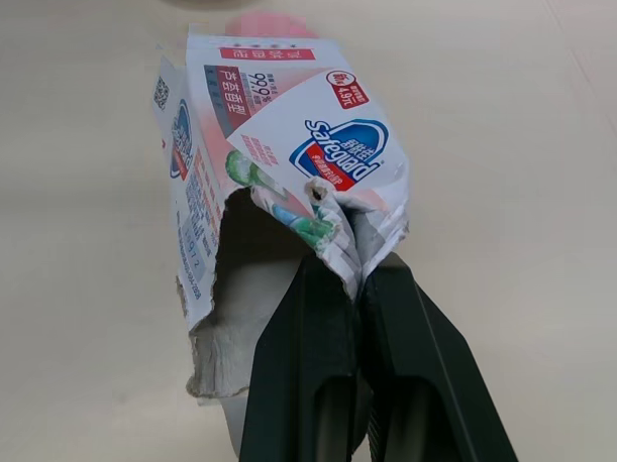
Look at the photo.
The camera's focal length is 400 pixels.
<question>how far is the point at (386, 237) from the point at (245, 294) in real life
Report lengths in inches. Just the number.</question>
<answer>1.8</answer>
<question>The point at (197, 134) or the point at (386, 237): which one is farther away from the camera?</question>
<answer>point at (197, 134)</answer>
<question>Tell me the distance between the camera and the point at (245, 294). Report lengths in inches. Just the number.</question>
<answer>4.1</answer>
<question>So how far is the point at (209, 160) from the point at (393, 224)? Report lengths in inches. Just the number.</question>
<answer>1.9</answer>
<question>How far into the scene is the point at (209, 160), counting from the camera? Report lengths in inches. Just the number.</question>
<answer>3.9</answer>
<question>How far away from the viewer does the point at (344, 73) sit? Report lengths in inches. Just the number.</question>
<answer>5.2</answer>
